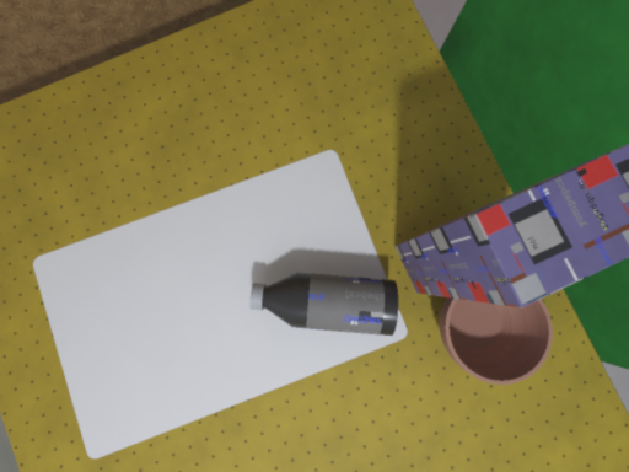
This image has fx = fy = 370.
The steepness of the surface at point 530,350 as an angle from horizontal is 80°.
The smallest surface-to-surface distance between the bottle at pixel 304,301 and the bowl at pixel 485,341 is 50 mm.
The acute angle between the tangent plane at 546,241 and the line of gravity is 90°.
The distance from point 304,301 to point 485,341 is 228 mm.
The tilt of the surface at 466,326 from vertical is 90°.
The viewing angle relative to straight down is 7°.
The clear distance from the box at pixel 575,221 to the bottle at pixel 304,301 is 25 mm.
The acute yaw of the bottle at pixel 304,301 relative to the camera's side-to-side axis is 5°.
